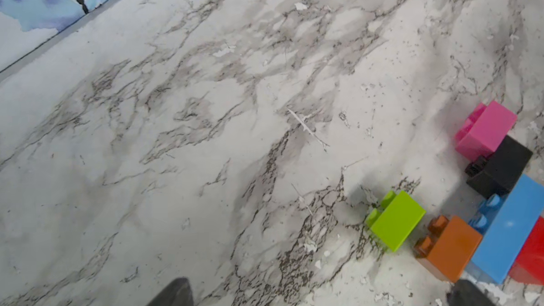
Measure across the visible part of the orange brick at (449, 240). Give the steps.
Real size ~ 3.5 cm
Endpoints: (430, 271), (463, 221)
Size in the image = sqrt((463 - 430)**2 + (271 - 221)**2) = 60 px
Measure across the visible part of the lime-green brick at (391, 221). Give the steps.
Real size ~ 3.2 cm
Endpoints: (377, 237), (413, 199)
Size in the image = sqrt((413 - 377)**2 + (237 - 199)**2) = 52 px
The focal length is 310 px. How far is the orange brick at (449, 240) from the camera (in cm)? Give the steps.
Depth = focal length * real size / size in the image = 310 * 3.5 / 60 = 18.1 cm
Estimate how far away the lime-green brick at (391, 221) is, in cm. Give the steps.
Depth = focal length * real size / size in the image = 310 * 3.2 / 52 = 19.1 cm
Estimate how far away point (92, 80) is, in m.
0.286
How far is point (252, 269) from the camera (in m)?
0.216
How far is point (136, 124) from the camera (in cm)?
26.6
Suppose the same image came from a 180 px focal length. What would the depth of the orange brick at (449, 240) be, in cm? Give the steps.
Depth = focal length * real size / size in the image = 180 * 3.5 / 60 = 10.5 cm
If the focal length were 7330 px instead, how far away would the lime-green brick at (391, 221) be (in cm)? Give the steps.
Depth = focal length * real size / size in the image = 7330 * 3.2 / 52 = 451.1 cm
